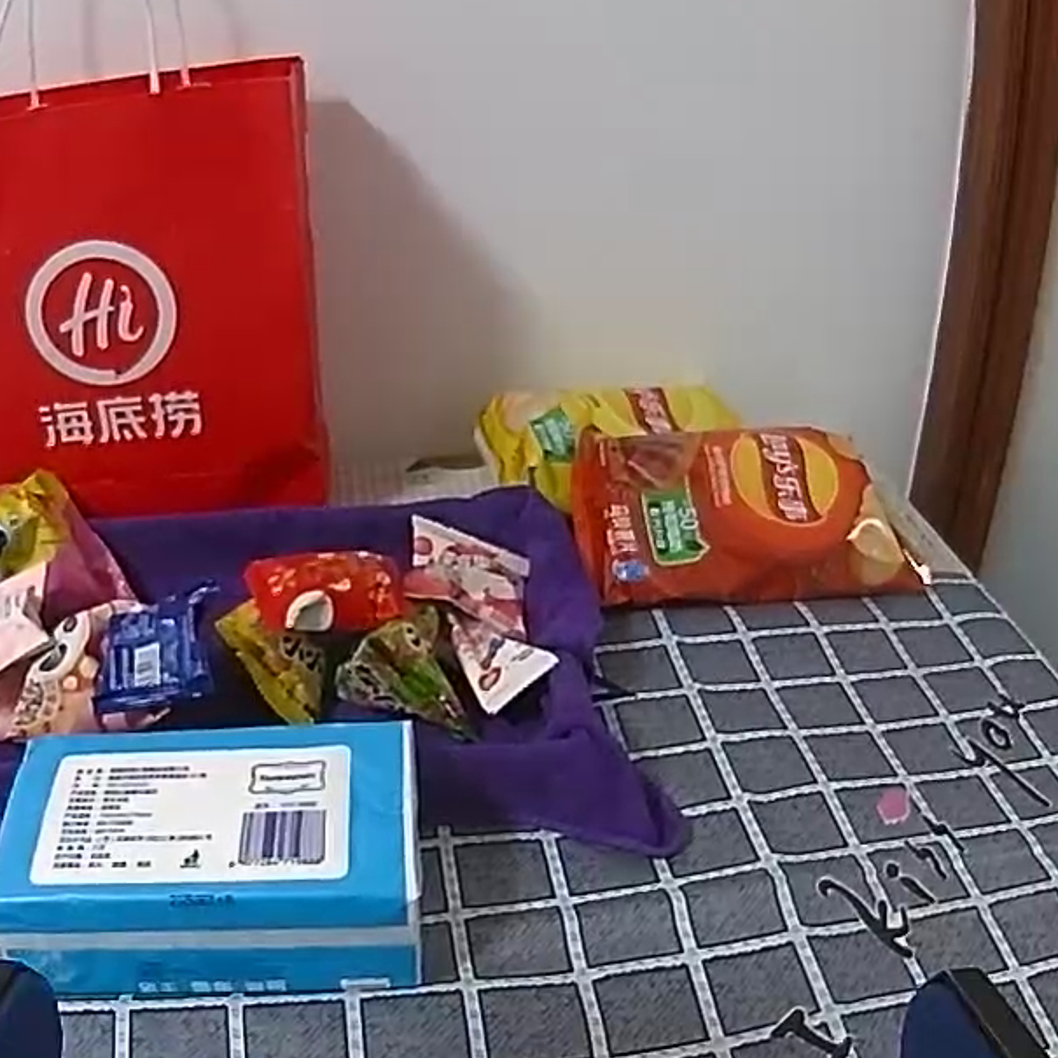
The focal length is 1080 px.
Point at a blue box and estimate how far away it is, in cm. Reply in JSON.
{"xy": [156, 861], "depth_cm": 35.8}
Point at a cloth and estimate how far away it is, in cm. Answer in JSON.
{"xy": [544, 766], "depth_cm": 43.7}
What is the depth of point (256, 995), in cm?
37.8
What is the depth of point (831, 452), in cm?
58.9
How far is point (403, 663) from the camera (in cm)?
46.3
